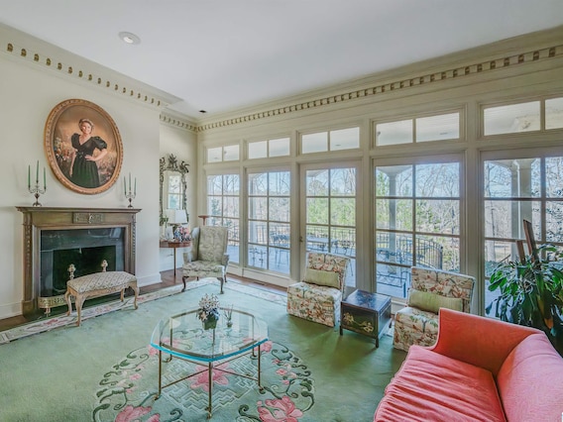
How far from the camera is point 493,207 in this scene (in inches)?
128

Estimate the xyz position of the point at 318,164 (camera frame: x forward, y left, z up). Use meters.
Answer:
(4.48, -0.58, 0.74)

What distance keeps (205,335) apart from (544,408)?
6.78 feet

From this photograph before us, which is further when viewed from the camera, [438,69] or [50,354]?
[438,69]

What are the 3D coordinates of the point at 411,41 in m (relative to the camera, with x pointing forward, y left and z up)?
(3.01, -1.37, 1.80)

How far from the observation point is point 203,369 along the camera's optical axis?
2369 mm

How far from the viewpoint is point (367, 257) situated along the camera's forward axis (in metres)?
3.98

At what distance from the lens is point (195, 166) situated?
599 centimetres

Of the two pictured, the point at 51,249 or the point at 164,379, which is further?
the point at 51,249

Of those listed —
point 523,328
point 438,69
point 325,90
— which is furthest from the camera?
point 325,90

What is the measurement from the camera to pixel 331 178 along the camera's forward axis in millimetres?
4371

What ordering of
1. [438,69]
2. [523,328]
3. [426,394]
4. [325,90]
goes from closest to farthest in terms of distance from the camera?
1. [426,394]
2. [523,328]
3. [438,69]
4. [325,90]

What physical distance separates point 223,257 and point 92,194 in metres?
2.14

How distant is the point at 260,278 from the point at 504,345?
3766 mm

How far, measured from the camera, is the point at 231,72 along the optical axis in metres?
3.72

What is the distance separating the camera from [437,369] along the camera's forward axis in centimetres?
179

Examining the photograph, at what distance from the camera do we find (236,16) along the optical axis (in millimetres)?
2586

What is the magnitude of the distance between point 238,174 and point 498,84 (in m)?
4.00

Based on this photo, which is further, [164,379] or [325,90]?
[325,90]

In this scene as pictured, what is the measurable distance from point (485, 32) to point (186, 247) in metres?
5.05

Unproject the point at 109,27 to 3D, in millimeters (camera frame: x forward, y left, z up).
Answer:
(2756, 1753, 1871)

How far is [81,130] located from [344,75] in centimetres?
371

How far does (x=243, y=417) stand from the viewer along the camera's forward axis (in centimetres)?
184
